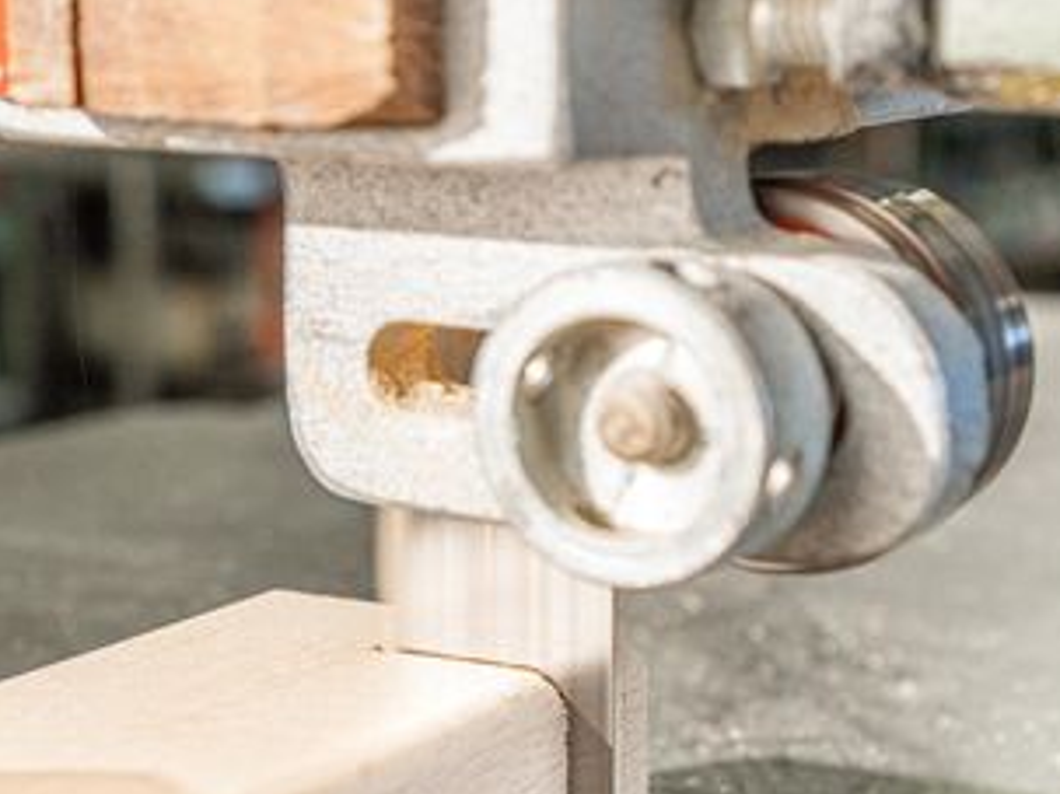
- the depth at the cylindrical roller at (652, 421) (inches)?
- Roughly 25.5 in
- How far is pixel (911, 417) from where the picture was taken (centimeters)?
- Roughly 65.5 cm
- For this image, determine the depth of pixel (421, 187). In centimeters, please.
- Roughly 70.0 cm
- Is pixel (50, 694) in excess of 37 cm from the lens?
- Yes
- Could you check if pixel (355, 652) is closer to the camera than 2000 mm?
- Yes
